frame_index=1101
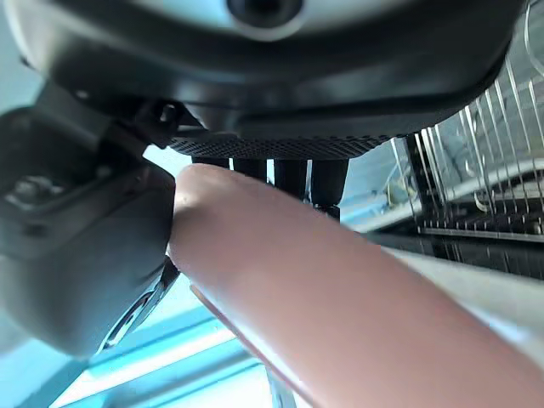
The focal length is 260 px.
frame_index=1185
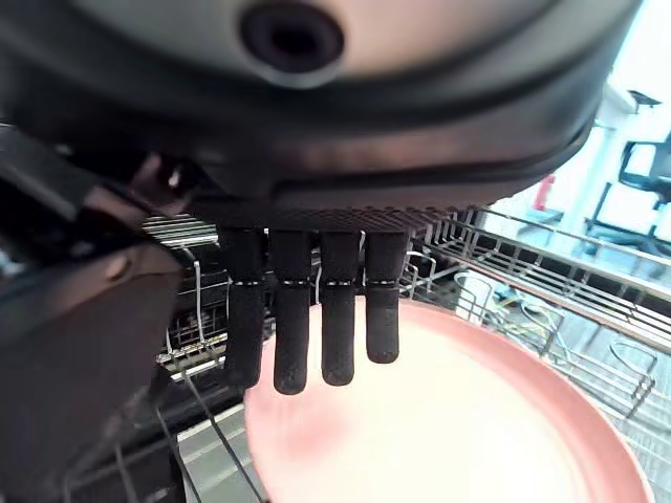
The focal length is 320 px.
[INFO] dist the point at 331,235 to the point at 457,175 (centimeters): 6
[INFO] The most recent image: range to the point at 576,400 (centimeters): 19
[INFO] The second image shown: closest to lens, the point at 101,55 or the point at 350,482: point at 101,55
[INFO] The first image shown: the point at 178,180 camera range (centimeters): 10
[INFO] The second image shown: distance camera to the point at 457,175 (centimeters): 6
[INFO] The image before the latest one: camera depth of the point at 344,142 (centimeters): 7
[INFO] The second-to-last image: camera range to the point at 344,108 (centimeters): 6
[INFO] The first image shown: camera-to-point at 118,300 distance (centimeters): 7
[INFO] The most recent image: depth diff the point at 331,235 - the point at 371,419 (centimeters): -8
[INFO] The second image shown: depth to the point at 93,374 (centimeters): 6
